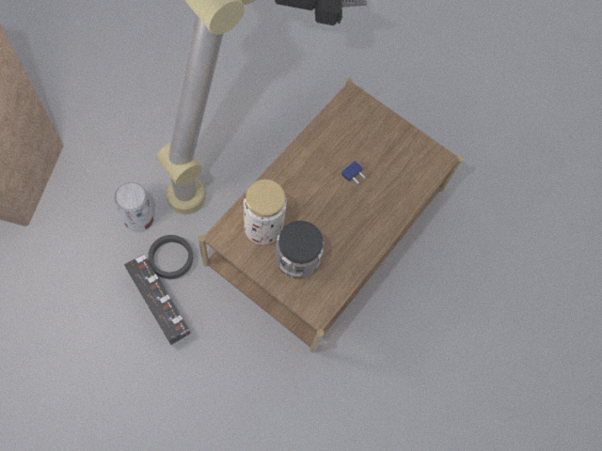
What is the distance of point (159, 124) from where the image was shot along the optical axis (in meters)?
1.603

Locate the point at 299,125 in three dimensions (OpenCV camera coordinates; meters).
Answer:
(-0.003, -0.240, 1.630)

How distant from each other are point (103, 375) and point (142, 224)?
1.062 feet

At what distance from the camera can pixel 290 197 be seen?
1386mm

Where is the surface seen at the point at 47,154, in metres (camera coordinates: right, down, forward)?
(-0.554, -0.155, 1.487)

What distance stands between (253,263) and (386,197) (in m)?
0.308

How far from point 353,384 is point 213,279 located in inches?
14.59

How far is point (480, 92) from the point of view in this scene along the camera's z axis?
1.705m

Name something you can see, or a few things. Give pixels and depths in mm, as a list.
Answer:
- can (134, 207): 1389 mm
- jar (299, 249): 1242 mm

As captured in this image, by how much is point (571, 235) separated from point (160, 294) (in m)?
0.942

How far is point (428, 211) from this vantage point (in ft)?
5.150

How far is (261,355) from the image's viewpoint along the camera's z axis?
55.77 inches

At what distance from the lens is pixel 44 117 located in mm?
1426

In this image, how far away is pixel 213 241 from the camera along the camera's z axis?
1.338 metres

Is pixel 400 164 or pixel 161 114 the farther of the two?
pixel 161 114

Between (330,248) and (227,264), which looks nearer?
(330,248)

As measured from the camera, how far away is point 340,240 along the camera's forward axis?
1.359 metres
